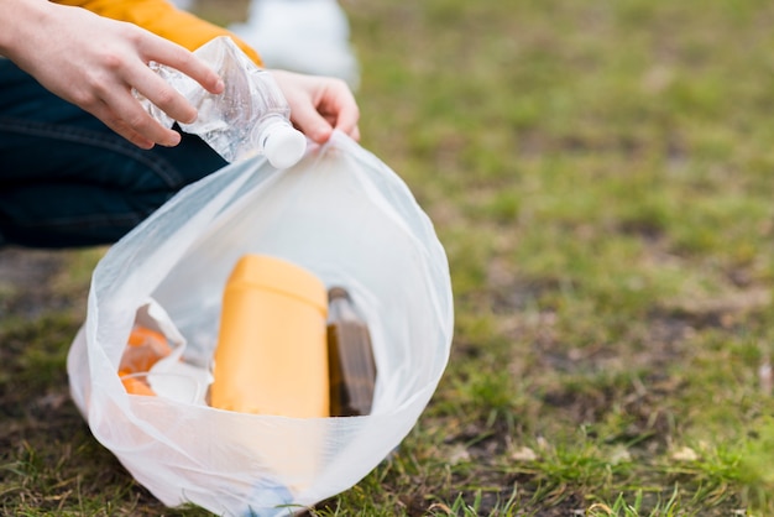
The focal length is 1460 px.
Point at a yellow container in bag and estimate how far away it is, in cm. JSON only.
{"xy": [272, 341], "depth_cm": 133.8}
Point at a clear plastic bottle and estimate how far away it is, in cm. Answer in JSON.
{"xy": [235, 108], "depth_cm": 126.0}
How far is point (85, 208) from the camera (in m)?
1.43
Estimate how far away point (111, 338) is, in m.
1.27
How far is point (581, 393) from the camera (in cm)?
152.4
